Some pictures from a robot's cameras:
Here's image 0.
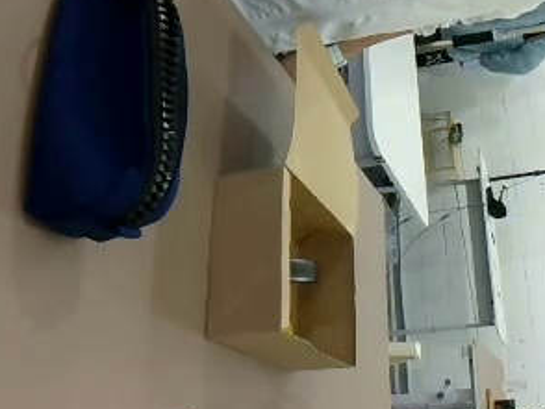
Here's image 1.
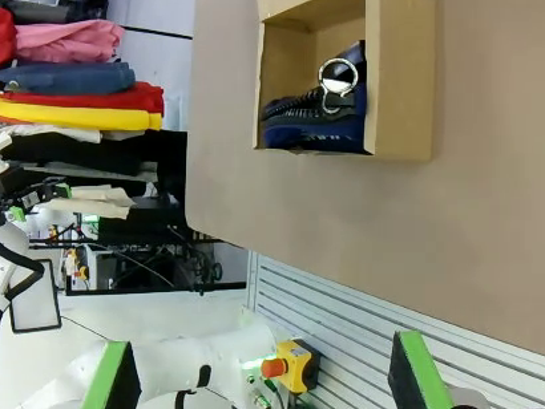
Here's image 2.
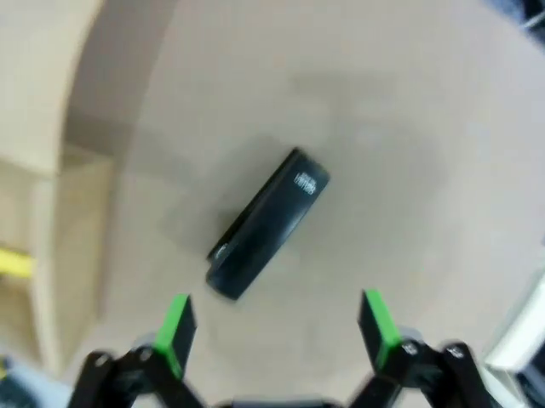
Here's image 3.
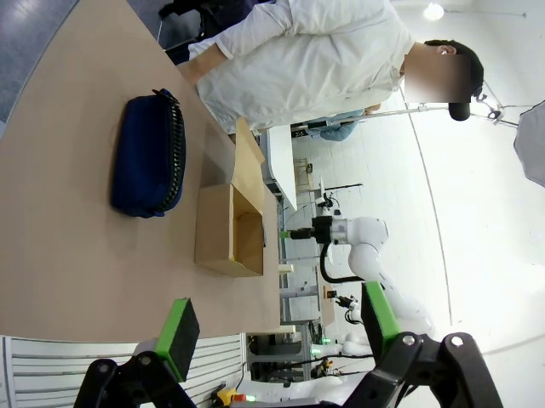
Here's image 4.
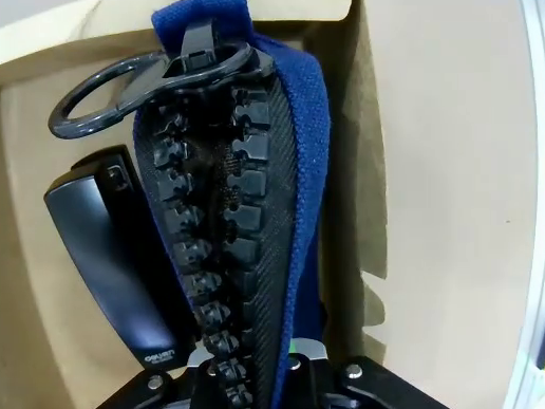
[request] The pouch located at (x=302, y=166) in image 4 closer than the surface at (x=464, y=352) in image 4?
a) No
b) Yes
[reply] b
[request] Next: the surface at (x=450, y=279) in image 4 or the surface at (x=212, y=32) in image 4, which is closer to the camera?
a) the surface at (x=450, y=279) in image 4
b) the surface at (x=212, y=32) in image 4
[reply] b
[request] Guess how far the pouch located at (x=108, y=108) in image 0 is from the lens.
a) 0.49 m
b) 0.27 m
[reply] a
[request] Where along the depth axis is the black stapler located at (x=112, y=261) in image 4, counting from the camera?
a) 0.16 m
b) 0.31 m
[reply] a
